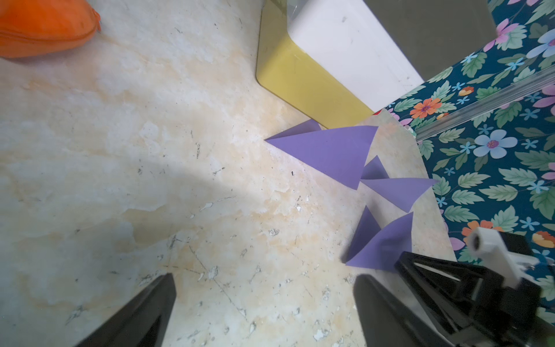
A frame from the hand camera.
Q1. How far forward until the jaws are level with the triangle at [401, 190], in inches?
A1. Roughly 11 in ahead of the tips.

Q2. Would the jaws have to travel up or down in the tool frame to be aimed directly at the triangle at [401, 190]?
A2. Shift down.

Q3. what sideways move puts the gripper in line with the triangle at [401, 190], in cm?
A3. 27 cm right, roughly.

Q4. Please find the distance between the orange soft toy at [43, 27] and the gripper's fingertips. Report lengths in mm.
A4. Roughly 203 mm.

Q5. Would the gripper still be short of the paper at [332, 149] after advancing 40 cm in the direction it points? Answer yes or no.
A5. no

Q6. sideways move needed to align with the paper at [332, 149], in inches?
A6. Looks like 4 in right.

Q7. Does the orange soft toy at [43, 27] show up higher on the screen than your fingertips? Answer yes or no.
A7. Yes.

